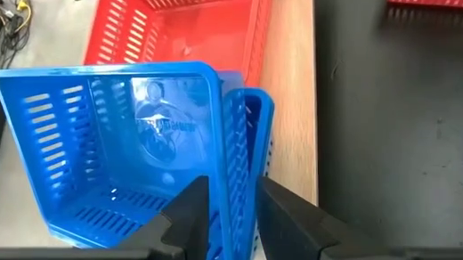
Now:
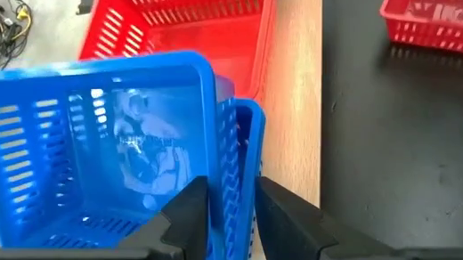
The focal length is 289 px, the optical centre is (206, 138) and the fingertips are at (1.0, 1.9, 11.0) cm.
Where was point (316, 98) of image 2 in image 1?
[310, 67]
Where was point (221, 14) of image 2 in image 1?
out of view
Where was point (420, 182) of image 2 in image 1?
[419, 139]
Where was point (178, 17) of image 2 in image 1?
[179, 0]
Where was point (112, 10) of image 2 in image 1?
out of view
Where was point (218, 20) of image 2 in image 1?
[216, 1]
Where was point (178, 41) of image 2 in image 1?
[180, 23]
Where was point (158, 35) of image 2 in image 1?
[161, 17]
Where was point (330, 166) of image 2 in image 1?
[331, 124]
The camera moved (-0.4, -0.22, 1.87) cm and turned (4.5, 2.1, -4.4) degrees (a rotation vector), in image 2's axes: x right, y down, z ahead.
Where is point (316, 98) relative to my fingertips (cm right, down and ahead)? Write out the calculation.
Same point in image 1: (310, 67)
Lens distortion: small
Without the rotation = (310, 67) rotated by (-4.5, -2.1, 4.4) degrees = (301, 99)
Disparity in x = 301 - 316 = -15 px
Pixels from centre = 301 - 206 = 95 px
Depth = (focal length * move right - pixels from centre * move ahead) / disparity = (289 * (-0.4) - 95 * 1.87) / (-15) = (-115.6 - 177.65) / (-15) = -293.25 / (-15) = 19.6 cm
Right of the camera = (x - centre x) * depth / focal length = (316 - 206) * 19.6 / 289 = 7.5 cm
Down from the camera = (y - centre y) * depth / focal length = (98 - 138) * 19.6 / 289 = -2.7 cm
From the fingertips = (right, down, depth) - fingertips = (7.5, -2.7, 19.6) - (1.0, 1.9, 11.0) = (6.5, -4.6, 8.6) cm
Between the fingers? no
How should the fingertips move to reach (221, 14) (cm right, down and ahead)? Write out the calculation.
Same point in image 1: out of view, so can't triangulate
Estimated depth: about 25.1 cm
Right of the camera = (x - centre x) * depth / focal length = (221 - 206) * 25.1 / 289 = 1.3 cm
Down from the camera = (y - centre y) * depth / focal length = (14 - 138) * 25.1 / 289 = -10.8 cm
From the fingertips = (right, down, depth) - fingertips = (1.3, -10.8, 25.1) - (1.0, 1.9, 11.0) = (0.3, -12.7, 14.1) cm
Between the fingers? no
